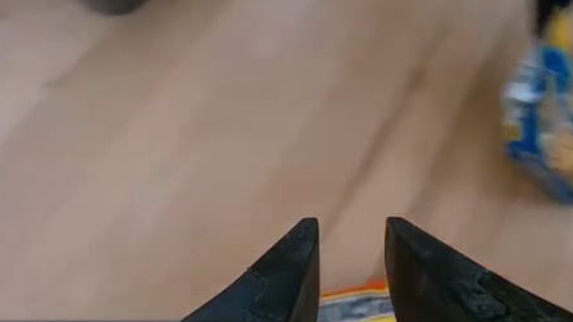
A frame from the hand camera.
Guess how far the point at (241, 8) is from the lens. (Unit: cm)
30 centimeters

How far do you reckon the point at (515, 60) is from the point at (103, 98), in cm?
33 centimeters

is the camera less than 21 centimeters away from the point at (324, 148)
no

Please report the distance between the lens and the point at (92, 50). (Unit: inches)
11 inches

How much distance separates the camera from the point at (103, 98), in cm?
26 centimeters

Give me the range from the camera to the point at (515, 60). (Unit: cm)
35 centimeters

